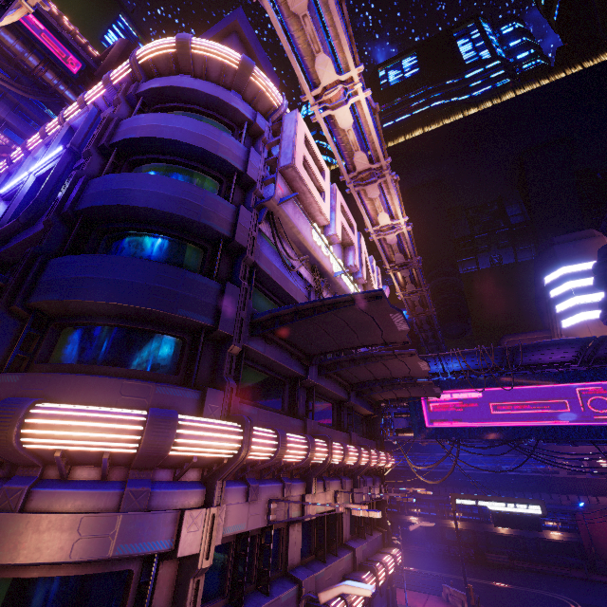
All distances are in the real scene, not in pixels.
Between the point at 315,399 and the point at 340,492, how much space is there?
4.01 m

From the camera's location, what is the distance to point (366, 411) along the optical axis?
19062 mm

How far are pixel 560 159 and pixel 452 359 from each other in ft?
231

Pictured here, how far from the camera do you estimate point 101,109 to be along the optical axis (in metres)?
13.6

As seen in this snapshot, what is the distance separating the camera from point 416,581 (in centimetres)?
2689

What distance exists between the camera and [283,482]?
31.4 ft

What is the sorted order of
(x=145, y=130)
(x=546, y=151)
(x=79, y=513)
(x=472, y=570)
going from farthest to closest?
(x=546, y=151)
(x=472, y=570)
(x=145, y=130)
(x=79, y=513)

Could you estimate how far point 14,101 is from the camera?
107 ft

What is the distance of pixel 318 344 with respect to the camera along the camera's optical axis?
1141 cm

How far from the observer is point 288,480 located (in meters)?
9.80

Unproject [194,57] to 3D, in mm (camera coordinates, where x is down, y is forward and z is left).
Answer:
(-9529, 11750, 4204)

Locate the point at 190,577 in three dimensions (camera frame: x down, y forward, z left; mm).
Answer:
(5427, 6020, 2248)

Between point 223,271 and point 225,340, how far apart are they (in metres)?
2.24

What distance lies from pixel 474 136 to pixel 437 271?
31.5 metres

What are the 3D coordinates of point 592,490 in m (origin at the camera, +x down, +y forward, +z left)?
(20.95, 33.94, -32.29)

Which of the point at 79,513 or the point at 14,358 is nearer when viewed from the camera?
the point at 79,513

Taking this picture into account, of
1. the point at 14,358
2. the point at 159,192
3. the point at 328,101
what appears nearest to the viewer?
the point at 14,358

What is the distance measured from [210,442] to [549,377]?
23.9m

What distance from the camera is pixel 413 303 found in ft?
106

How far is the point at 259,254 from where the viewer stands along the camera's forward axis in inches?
428

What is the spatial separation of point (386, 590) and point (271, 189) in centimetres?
2094

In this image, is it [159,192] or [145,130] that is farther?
[145,130]

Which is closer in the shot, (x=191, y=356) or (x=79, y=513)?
(x=79, y=513)
